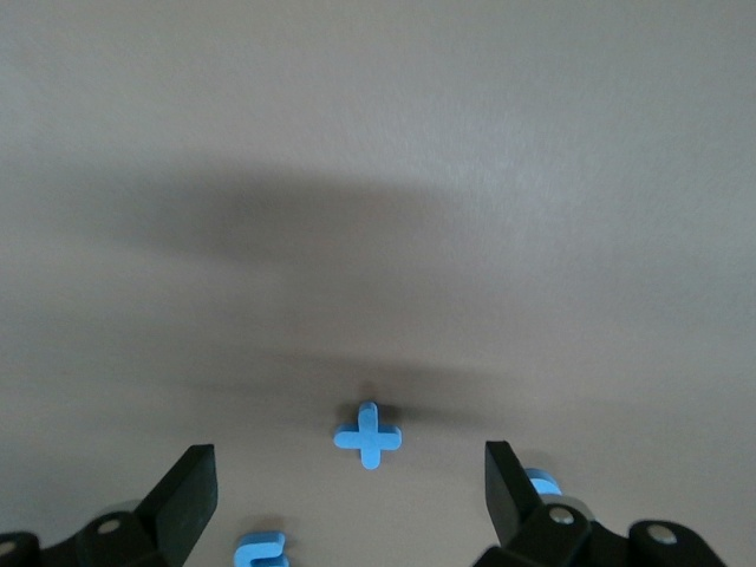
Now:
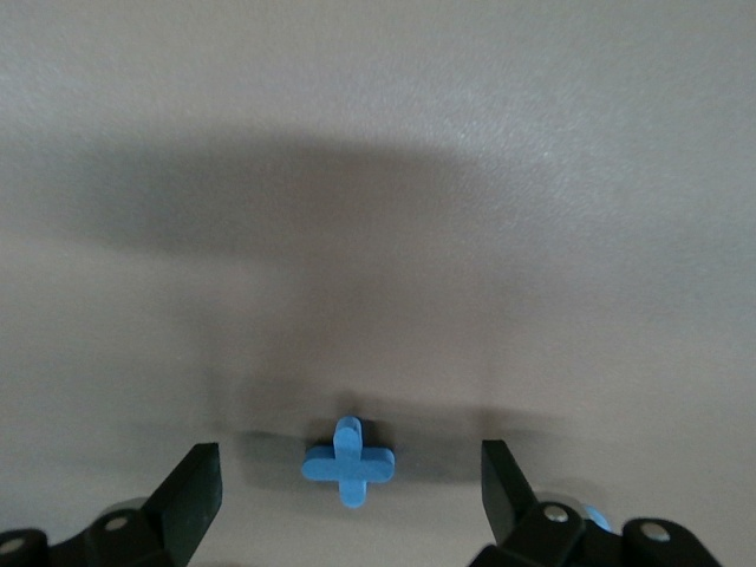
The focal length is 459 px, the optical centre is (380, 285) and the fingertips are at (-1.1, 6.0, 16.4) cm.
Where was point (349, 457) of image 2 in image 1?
[369, 431]
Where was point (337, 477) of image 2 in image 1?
[359, 446]
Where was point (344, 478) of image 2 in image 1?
[365, 447]
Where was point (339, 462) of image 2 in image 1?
[361, 434]
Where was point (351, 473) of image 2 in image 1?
[370, 442]
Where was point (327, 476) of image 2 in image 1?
[352, 445]
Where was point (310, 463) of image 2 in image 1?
[339, 435]
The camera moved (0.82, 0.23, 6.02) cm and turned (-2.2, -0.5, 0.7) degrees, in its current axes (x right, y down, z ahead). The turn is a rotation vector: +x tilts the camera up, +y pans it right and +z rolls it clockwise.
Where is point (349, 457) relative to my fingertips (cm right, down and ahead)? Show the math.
Match in image 1: (369, 431)
Lens distortion: small
Corrected for the turn = (369, 431) rotated by (2.2, 0.5, -0.7) degrees = (375, 412)
Parallax in y = 412 − 457 = -45 px
Pixels from centre = 412 − 285 = 127 px
Depth = (focal length × move down − pixels from centre × move ahead) ÷ parallax = (459 × 0.23 − 127 × 6.02) ÷ (-45) = (105.57 − 764.54) ÷ (-45) = -658.97 ÷ (-45) = 14.6 cm
Right of the camera = (x − centre x) × depth ÷ focal length = (349 − 380) × 14.6 ÷ 459 = -1.0 cm
Down from the camera = (y − centre y) × depth ÷ focal length = (457 − 285) × 14.6 ÷ 459 = 5.5 cm
From the fingertips = (right, down, depth) − fingertips = (-1.0, 5.5, 14.6) − (-1.1, 6.0, 16.4) = (0.1, -0.5, -1.8) cm
Would closing now pinch that exact spot? yes
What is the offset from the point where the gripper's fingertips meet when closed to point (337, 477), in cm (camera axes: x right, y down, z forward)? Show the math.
Match in image 1: (359, 446)
Lens distortion: small
Corrected for the turn = (359, 446) rotated by (2.2, 0.5, -0.7) degrees = (365, 427)
Parallax in y = 427 − 477 = -50 px
Pixels from centre = 427 − 285 = 142 px
Depth = (focal length × move down − pixels from centre × move ahead) ÷ parallax = (459 × 0.23 − 142 × 6.02) ÷ (-50) = (105.57 − 854.84) ÷ (-50) = -749.27 ÷ (-50) = 15.0 cm
Right of the camera = (x − centre x) × depth ÷ focal length = (337 − 380) × 15.0 ÷ 459 = -1.4 cm
Down from the camera = (y − centre y) × depth ÷ focal length = (477 − 285) × 15.0 ÷ 459 = 6.3 cm
From the fingertips = (right, down, depth) − fingertips = (-1.4, 6.3, 15.0) − (-1.1, 6.0, 16.4) = (-0.3, 0.3, -1.4) cm
Would closing now pinch that exact spot? yes
